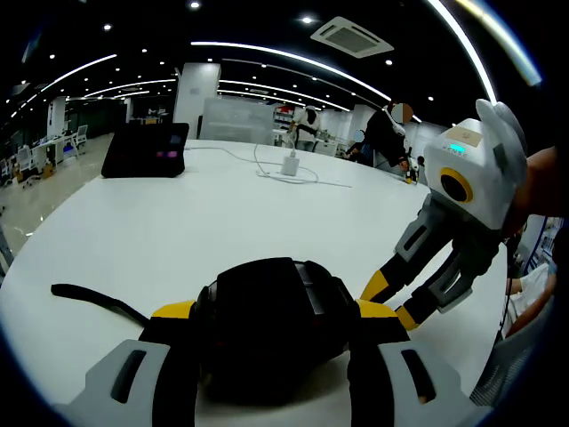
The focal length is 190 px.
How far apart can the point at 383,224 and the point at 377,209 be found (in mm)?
91

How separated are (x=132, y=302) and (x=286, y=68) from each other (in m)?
5.172

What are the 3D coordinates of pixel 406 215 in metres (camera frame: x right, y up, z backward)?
(0.374, 0.004, -0.463)

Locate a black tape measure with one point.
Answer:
(271, 325)

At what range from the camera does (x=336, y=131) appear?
5484 mm

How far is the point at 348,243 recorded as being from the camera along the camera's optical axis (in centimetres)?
27.7

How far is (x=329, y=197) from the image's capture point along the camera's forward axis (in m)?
0.448

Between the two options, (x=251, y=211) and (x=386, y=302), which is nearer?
(x=386, y=302)

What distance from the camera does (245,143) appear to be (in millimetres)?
988

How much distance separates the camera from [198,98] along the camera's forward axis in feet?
11.007

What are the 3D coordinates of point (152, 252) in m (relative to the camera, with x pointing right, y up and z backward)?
(-0.146, -0.040, -0.177)

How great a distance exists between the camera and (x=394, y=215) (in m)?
0.436

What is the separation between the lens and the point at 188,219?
0.821ft

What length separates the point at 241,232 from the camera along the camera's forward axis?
0.823 ft

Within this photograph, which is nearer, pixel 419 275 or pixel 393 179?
pixel 419 275

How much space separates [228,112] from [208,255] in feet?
3.501

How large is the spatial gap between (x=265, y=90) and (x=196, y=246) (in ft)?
20.176

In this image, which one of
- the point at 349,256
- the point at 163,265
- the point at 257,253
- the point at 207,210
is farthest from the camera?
the point at 207,210
